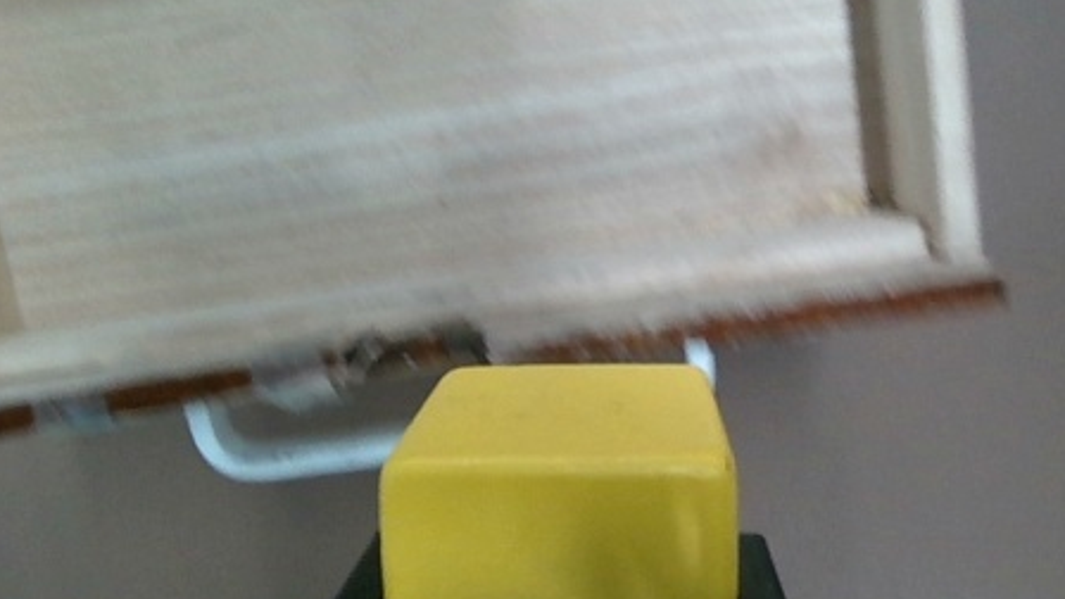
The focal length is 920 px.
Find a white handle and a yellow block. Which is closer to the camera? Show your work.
White handle: pixel (248, 459), depth ≈ 28.3 cm
Yellow block: pixel (555, 500), depth ≈ 12.9 cm
Comparison: 12.9 < 28.3
Closer to the camera: yellow block
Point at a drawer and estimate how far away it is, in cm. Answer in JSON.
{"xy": [519, 17], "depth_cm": 29.9}
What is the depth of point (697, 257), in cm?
27.3
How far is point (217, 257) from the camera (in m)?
0.309
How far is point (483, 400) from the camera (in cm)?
15.5
